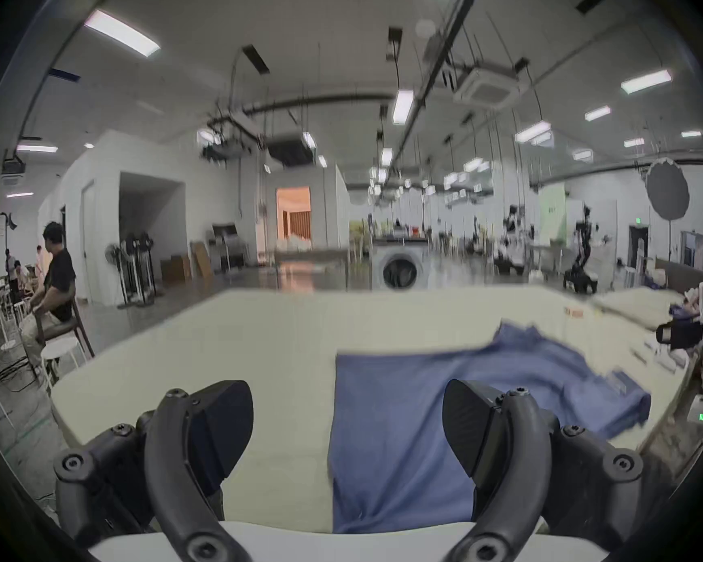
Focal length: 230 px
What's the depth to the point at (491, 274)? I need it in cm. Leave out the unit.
469.8
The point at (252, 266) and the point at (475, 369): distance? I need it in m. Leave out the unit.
6.843
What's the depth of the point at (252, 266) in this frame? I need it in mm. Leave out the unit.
6454
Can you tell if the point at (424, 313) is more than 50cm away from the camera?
Yes
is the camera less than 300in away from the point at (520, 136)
Yes
